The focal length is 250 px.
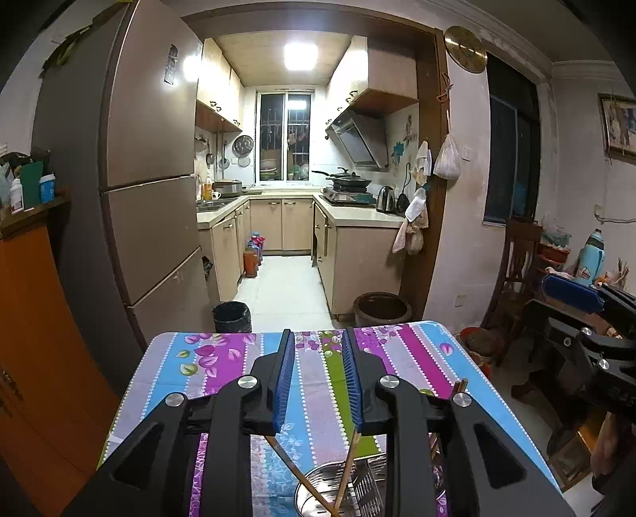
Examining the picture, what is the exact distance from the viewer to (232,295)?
2017 mm

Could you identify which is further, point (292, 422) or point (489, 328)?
point (489, 328)

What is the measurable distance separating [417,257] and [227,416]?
1.619 meters

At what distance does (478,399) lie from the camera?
1.209 ft

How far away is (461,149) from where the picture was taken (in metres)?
1.111

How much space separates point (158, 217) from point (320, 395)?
75.2 cm

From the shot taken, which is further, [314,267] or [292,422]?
[314,267]

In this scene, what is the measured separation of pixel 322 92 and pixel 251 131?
1124 millimetres

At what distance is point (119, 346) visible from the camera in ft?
2.098

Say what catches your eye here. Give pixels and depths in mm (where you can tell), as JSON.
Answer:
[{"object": "tall fridge", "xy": [151, 159], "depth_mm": 606}, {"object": "brown ceramic pot", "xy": [381, 310], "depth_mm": 1649}, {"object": "metal utensil holder", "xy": [349, 491]}, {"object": "orange cabinet", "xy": [31, 318]}, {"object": "black waste bin", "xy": [232, 316], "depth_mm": 1534}, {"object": "striped floral cloth", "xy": [222, 358], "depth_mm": 483}]

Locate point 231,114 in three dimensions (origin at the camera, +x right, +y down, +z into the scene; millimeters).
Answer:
(-923, -1685, 2133)

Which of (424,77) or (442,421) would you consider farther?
(424,77)

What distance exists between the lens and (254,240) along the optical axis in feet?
8.929

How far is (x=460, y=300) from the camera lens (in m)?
1.539

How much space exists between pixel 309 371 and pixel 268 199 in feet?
8.663

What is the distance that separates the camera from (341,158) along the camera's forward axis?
117.70 inches

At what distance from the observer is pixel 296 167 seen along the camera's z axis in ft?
10.628

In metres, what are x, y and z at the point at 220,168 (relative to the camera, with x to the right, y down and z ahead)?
(-1.288, -1.373, 2.894)
